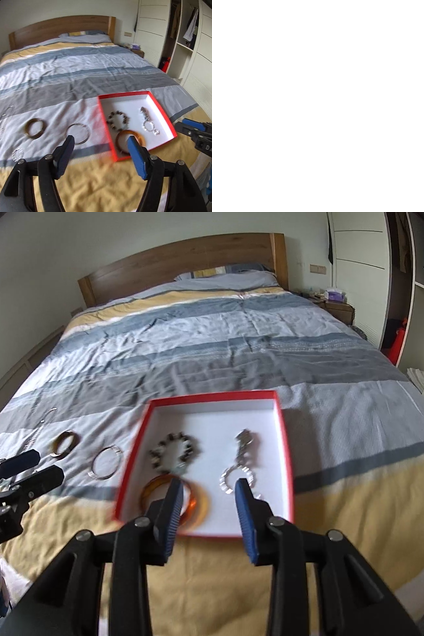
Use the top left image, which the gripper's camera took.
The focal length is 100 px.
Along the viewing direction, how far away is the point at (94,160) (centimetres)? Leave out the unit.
22
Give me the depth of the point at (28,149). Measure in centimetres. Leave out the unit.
20
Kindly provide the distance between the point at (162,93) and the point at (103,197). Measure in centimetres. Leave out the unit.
50
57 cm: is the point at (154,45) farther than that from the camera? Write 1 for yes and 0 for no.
1
